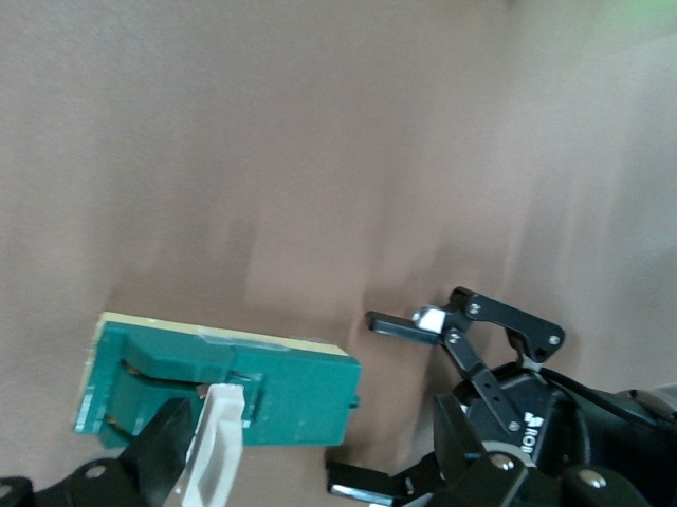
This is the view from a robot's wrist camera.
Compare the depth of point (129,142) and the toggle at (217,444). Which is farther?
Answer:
Point (129,142), it's more distant.
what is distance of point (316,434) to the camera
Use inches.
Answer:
Depth: 7.7 in.
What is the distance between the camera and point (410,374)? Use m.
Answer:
The depth is 0.257 m.
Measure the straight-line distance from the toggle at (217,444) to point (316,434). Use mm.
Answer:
I get 79 mm.
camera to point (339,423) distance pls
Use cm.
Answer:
About 20.2 cm from the camera.
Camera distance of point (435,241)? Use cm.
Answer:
Around 25.3 cm.
